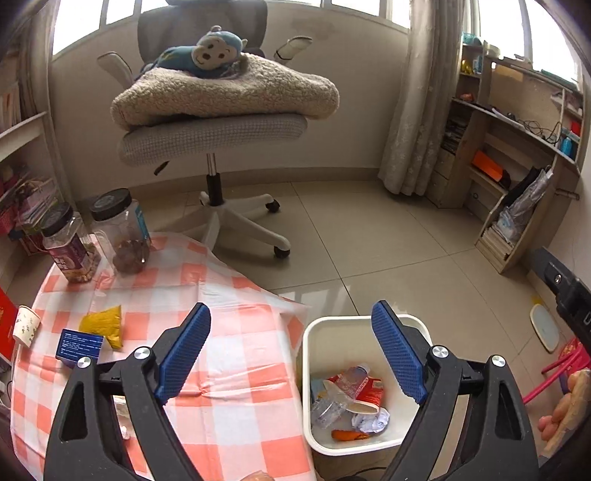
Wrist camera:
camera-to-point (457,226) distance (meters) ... 1.17
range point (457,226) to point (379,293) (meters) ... 0.86
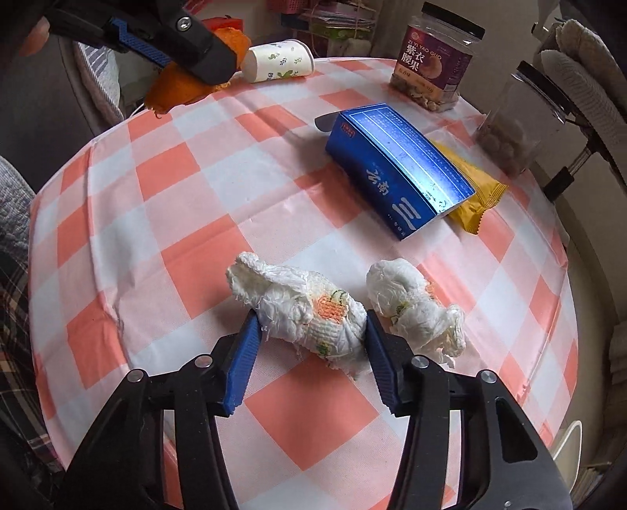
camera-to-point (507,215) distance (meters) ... 0.21
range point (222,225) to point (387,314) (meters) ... 0.12
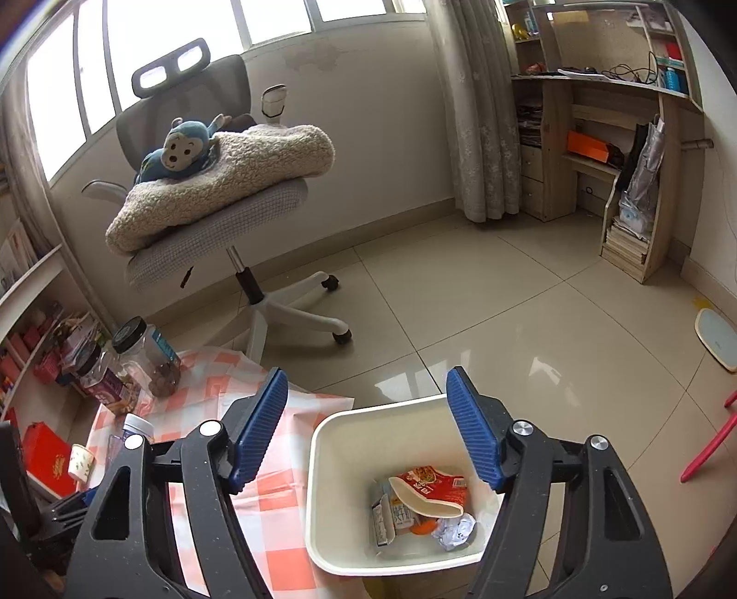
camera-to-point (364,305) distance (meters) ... 1.02
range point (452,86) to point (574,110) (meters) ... 0.67
